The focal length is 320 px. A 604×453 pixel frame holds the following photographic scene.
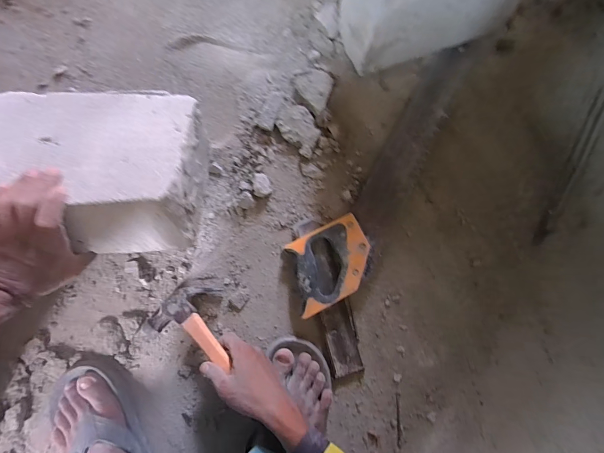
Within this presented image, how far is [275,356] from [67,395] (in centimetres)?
30.6

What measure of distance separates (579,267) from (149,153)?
0.622 metres

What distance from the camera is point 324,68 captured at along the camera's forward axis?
54.1 cm

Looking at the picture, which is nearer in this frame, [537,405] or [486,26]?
[537,405]

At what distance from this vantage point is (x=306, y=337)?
0.509 m

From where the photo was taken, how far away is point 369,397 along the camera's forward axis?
0.513m

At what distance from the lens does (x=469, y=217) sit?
0.537 metres

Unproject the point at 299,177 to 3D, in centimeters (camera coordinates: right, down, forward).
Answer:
(-0.4, -8.1, 53.0)

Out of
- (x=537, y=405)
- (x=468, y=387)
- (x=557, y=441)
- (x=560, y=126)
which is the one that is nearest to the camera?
(x=557, y=441)

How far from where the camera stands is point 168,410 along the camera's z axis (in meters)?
0.501

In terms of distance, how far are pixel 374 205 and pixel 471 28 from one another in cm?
32.4

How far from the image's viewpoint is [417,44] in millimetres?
492

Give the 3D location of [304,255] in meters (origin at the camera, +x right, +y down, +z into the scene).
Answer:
(0.003, 0.045, 0.492)

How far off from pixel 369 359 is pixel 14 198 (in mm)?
506

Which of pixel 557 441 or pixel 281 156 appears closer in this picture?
pixel 557 441

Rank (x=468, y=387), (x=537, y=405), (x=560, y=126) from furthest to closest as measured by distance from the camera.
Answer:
(x=560, y=126) > (x=468, y=387) > (x=537, y=405)

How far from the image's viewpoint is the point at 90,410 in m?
0.459

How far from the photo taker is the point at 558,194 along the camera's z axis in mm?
532

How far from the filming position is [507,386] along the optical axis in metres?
0.438

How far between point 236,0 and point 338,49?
0.196 meters

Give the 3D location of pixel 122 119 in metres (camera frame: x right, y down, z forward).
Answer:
(-0.232, -0.139, 0.413)

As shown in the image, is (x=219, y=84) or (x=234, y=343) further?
(x=219, y=84)

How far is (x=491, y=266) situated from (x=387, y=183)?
0.215 meters
